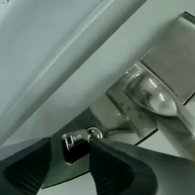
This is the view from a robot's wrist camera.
Measured from the camera, the spot at pixel (138,169) is 62 millimeters away.
The distance from the camera to the key located at (77,146) is 110 millimeters.
From the look of it, the spot at pixel (129,167) is 65 millimeters from the camera.
Comparing how far the spot at pixel (1,181) and the spot at pixel (108,149) are from the camera, the farther is the spot at pixel (108,149).
